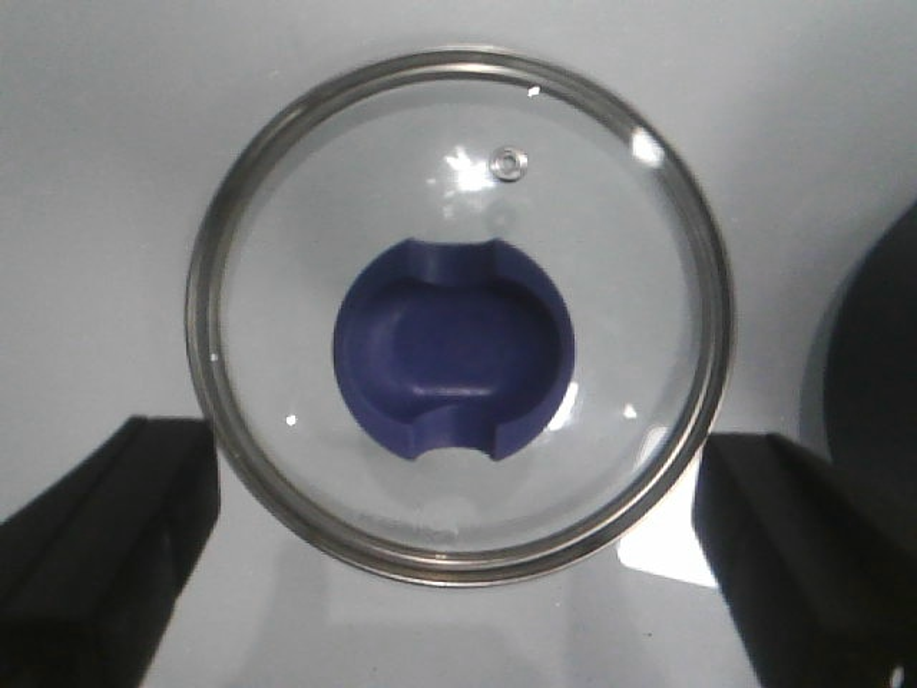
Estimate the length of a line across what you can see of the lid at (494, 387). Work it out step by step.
True span ~ 17.4 cm
Edge pixels: (340, 77), (579, 557)
Span in the image = sqrt((579 - 340)**2 + (557 - 77)**2) = 536 px
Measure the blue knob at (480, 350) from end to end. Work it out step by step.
True span ~ 6.1 cm
Edge pixels: (333, 350), (573, 350)
Span in the image = 573 - 333 = 240 px
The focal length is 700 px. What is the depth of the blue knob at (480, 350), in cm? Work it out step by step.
Distance from the camera = focal length * true span / span in the image = 700 * 6.1 / 240 = 17.8 cm
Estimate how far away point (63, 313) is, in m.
0.235
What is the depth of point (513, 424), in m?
0.181
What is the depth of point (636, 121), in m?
0.222
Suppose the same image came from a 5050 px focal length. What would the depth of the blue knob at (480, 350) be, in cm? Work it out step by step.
Distance from the camera = focal length * true span / span in the image = 5050 * 6.1 / 240 = 128.4 cm
